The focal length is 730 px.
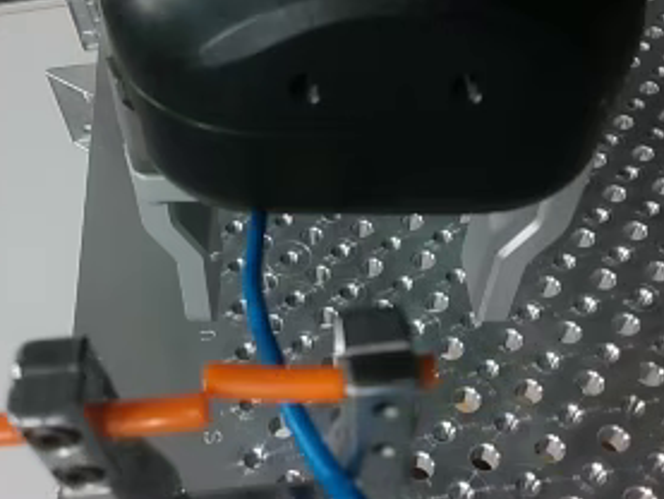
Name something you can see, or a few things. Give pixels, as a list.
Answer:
- grey clip (370, 353)
- cable (257, 305)

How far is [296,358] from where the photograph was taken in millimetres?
251

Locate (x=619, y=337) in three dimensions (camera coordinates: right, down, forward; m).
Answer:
(0.097, 0.030, 0.252)

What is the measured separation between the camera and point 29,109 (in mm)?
373

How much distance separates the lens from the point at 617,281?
26.7 cm

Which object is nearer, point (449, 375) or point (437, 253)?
point (449, 375)

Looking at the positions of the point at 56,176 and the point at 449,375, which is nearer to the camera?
the point at 449,375

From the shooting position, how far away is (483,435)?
9.04 inches

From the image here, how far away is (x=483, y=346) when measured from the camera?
9.87 inches

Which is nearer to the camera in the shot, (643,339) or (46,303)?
(643,339)

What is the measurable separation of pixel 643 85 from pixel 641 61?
0.055 feet

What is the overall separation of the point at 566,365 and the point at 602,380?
12 mm

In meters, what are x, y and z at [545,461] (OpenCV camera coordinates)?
(0.065, 0.064, 0.224)

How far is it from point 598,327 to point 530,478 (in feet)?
0.204

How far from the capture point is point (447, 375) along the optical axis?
0.244 meters

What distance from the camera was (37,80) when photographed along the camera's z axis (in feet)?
1.308

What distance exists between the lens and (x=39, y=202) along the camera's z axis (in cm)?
32.1

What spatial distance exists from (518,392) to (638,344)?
0.045 meters
